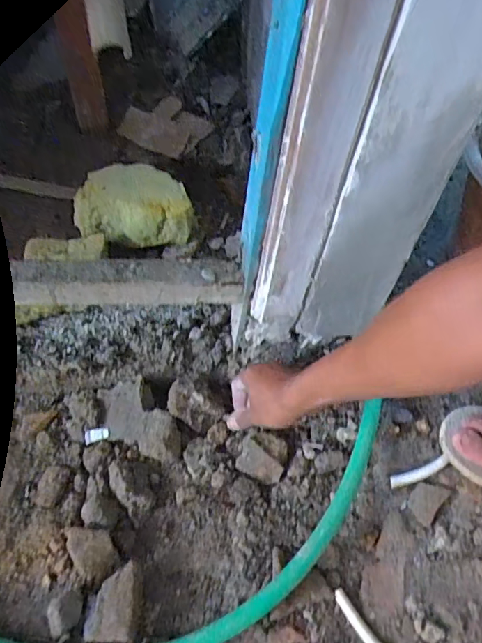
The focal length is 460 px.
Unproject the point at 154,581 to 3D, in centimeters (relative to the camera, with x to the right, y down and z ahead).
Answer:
(-8.8, 26.5, 47.3)

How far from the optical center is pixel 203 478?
0.531 metres

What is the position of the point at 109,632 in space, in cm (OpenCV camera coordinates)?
(-12.2, 28.7, 42.7)

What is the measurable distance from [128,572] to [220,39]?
0.860m

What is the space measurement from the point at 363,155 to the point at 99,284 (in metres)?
0.277

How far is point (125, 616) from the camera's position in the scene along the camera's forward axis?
0.430m

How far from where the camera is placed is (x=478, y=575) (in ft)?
1.548

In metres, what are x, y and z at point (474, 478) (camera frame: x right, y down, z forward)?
(0.257, 0.172, 0.509)

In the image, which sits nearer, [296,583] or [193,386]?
[296,583]

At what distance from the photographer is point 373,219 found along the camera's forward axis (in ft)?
1.328

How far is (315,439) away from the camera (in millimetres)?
555

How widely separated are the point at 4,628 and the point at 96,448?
18.6cm

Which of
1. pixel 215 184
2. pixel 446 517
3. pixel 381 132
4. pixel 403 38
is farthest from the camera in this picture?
pixel 215 184

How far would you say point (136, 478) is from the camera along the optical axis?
520 millimetres

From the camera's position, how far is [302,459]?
535 mm

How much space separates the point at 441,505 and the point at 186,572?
28.3 cm

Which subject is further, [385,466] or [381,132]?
[385,466]

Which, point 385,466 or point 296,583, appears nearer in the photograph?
point 296,583

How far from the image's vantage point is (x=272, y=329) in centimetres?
52.5

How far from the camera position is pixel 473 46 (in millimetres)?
291

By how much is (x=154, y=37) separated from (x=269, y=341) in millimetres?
674

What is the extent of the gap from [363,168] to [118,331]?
0.363 meters

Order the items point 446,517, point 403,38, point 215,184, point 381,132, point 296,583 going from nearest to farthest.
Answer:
point 403,38, point 381,132, point 296,583, point 446,517, point 215,184
